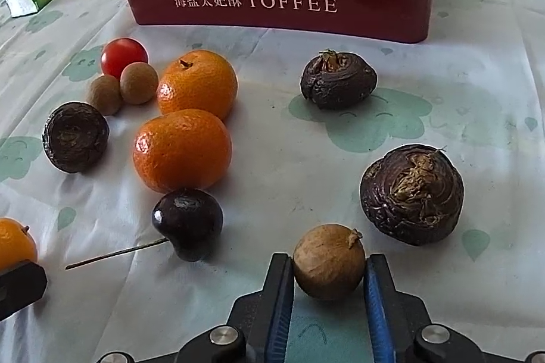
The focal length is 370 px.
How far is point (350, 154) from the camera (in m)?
0.17
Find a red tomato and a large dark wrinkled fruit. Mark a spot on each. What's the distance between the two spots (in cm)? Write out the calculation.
Red tomato: at (122, 51), depth ≈ 19.1 cm
Large dark wrinkled fruit: at (410, 193), depth ≈ 12.3 cm
Offset in the image plane ≈ 17.5 cm
Depth offset = 19.1 - 12.3 = 6.8 cm
Straight-line distance = sqrt(offset in the image plane^2 + depth offset^2) = sqrt(17.5^2 + 6.8^2) = 18.8 cm
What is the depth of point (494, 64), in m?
0.20
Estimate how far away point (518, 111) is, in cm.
17.6
